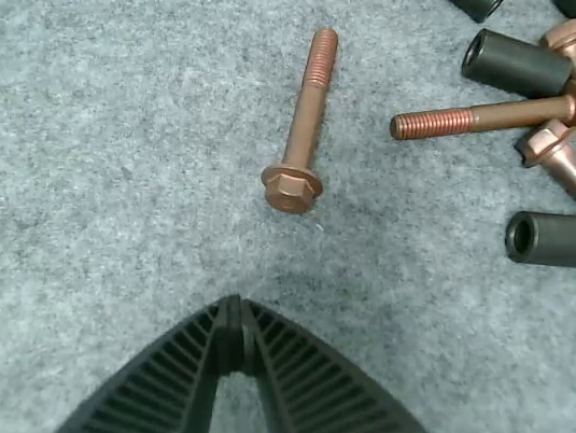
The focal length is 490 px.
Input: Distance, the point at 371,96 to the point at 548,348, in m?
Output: 0.109 meters.
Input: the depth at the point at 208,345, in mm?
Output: 108 millimeters.
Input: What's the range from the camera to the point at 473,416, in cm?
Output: 15.7 centimeters.
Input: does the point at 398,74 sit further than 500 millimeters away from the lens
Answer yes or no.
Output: No.
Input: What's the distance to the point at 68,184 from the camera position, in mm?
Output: 163 millimeters.
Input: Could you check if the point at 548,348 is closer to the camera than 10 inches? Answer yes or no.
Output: Yes.
